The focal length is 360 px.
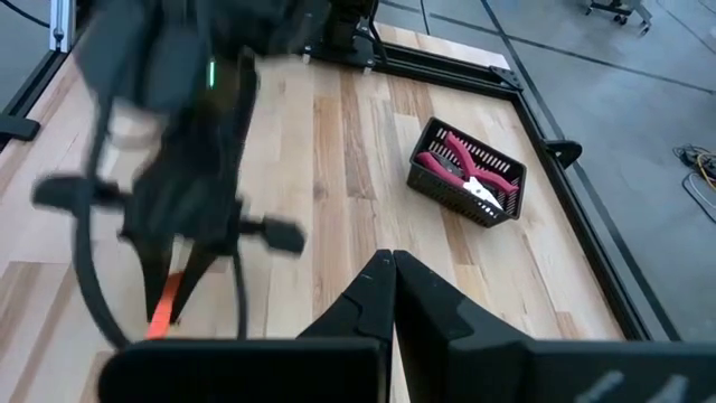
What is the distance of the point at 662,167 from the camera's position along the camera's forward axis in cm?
267.3

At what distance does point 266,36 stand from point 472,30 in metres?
3.276

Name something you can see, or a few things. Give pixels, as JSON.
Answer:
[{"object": "black mesh tray", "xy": [468, 174]}]

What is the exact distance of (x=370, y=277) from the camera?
0.085m

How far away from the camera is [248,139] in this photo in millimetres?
470

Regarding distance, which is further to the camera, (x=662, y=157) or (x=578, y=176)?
(x=662, y=157)

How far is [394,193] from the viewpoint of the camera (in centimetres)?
49.1

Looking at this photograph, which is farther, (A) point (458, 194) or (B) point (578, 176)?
(B) point (578, 176)

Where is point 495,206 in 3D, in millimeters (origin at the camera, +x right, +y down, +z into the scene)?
(173, 3, 463)

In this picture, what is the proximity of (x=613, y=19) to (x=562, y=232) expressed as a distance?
5213 millimetres

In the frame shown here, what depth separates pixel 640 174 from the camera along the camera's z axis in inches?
99.58

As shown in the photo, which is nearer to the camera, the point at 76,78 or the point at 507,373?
the point at 507,373

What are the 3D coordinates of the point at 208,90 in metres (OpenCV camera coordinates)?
(-0.084, -0.064, 0.203)

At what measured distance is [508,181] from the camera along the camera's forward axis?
1.718 ft

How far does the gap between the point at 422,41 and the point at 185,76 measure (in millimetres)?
659

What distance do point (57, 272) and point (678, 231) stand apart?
3008 millimetres

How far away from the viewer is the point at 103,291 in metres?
0.318

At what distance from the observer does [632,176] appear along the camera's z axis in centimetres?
248.2
